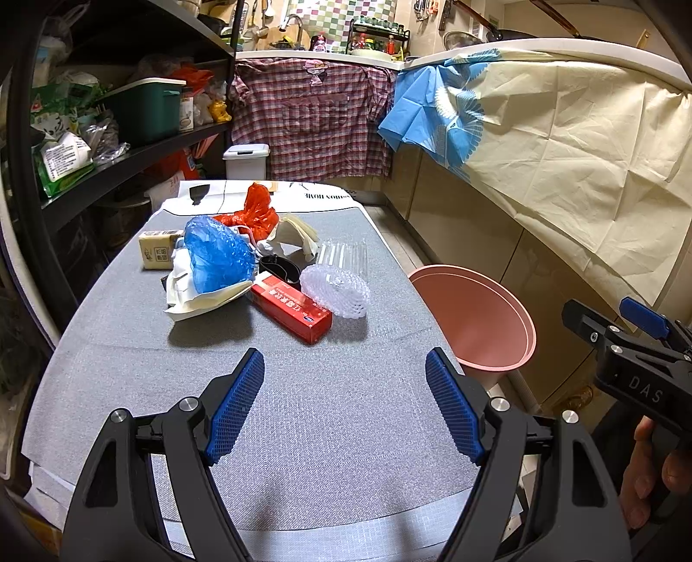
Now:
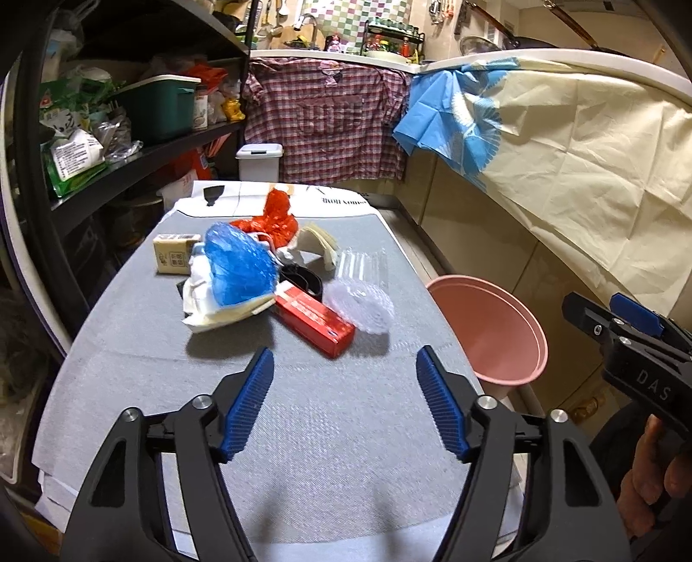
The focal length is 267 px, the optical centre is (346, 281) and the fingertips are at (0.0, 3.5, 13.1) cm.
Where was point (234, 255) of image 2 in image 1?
[212, 244]
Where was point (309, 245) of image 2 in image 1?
[289, 237]
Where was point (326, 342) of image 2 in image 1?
[302, 327]
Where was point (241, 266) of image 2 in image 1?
[219, 255]
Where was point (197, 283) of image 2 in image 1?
[179, 275]
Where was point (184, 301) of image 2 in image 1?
[167, 294]
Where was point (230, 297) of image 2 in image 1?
[210, 287]
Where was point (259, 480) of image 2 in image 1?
[237, 465]
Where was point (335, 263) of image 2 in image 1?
[315, 253]
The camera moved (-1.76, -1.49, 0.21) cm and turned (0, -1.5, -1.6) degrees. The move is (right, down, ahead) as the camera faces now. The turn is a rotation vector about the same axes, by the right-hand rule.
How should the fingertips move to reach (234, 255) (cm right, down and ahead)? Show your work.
Same point in image 1: (212, 244)
Lens distortion: too large to triangulate
Estimated depth ≈ 24.7 cm
Right of the camera ≈ -11.1 cm
Down from the camera ≈ -2.6 cm
Offset = (right, down, depth) - fingertips = (-11.1, -2.6, 24.7) - (0.0, 3.5, 13.1) = (-11.1, -6.1, 11.6) cm
Would closing now pinch that exact spot? no
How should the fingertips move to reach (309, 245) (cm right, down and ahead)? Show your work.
Same point in image 1: (289, 237)
Lens distortion: too large to triangulate
Estimated depth ≈ 34.3 cm
Right of the camera = (x - centre x) × depth / focal length = (309 - 346) × 34.3 / 267 = -4.8 cm
Down from the camera = (y - centre y) × depth / focal length = (245 - 281) × 34.3 / 267 = -4.6 cm
Offset = (right, down, depth) - fingertips = (-4.8, -4.6, 34.3) - (0.0, 3.5, 13.1) = (-4.8, -8.1, 21.2) cm
Would closing now pinch that exact spot? no
